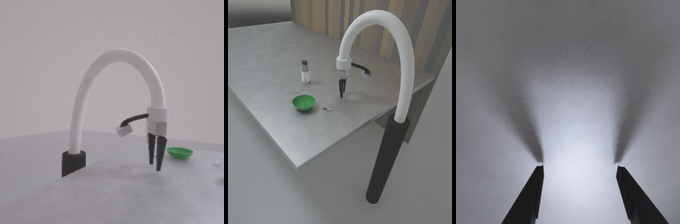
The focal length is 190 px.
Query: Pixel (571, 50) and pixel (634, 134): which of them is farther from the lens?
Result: pixel (634, 134)
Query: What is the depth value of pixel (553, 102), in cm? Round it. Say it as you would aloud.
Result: twelve centimetres
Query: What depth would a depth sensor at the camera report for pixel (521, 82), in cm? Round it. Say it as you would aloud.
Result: twelve centimetres
